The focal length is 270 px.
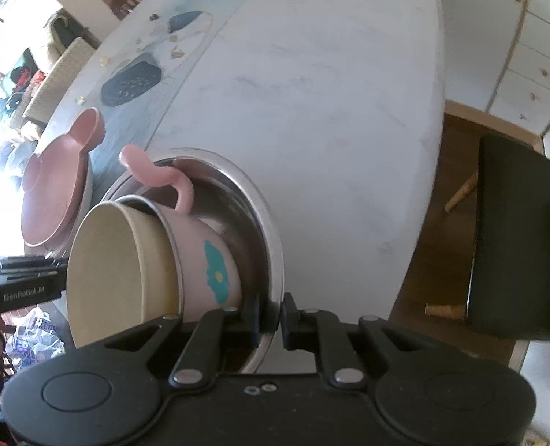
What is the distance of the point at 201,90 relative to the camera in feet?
0.971

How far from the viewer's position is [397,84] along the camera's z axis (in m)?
0.220

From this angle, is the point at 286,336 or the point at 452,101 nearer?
the point at 286,336

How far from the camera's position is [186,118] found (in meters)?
0.288

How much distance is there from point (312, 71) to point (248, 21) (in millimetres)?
172

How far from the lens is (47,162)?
313mm

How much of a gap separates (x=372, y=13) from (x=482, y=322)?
0.530 meters

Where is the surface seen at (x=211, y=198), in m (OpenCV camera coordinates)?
(-0.041, -0.016, 0.171)

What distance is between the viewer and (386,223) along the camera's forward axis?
0.626 feet

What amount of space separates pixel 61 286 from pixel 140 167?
10.6 cm

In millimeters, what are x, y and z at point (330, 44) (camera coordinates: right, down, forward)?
(64, -206, 260)

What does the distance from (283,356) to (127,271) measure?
0.124 metres

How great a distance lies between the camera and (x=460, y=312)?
51.1 centimetres

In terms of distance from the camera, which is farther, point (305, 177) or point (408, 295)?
point (408, 295)

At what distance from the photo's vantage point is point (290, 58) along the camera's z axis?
270mm

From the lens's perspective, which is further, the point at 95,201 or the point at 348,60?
the point at 95,201

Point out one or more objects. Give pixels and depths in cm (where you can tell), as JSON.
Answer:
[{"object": "mug", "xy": [210, 263], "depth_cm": 12.8}, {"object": "steel bowl", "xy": [272, 241], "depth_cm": 13.5}, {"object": "dark chair seat", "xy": [514, 241]}]

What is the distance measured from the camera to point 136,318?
146 millimetres
